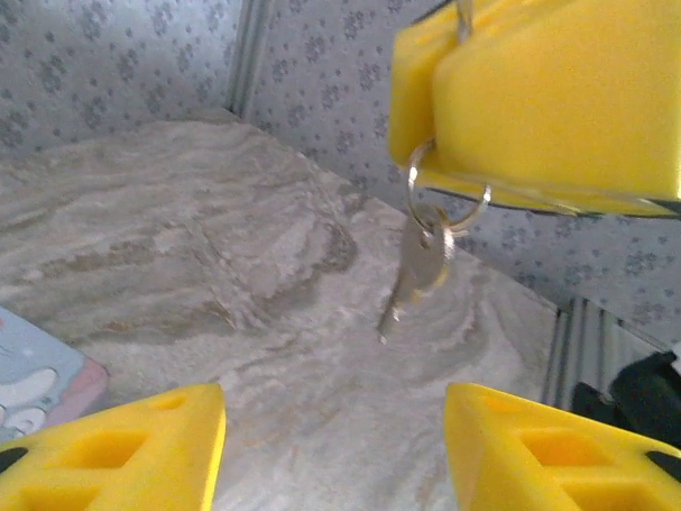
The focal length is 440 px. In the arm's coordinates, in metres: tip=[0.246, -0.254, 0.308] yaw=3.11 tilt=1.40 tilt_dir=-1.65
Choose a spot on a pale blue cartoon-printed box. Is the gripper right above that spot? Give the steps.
Pale blue cartoon-printed box: at (28, 384)
Going straight down, the gripper lands at: (333, 407)
Error right in the image ≈ -0.148 m
Error up in the image ≈ 0.119 m
Image right, in the arm's axes = (cos(yaw), sin(yaw)) = (cos(3.11), sin(3.11)) = (-1.000, 0.032)
Image up, in the arm's axes = (-sin(yaw), cos(yaw)) = (-0.032, -1.000)
Move = error right × image right + error up × image up = -0.148 × (-1.000, 0.032) + 0.119 × (-0.032, -1.000) = (0.144, -0.124) m
Goal = tip + move = (0.246, -0.254) + (0.144, -0.124) = (0.390, -0.378) m
Distance to move = √(0.144² + (-0.124)²) = 0.190 m
Lined up (within 0.02 m)? 0.190 ≥ 0.02, so no
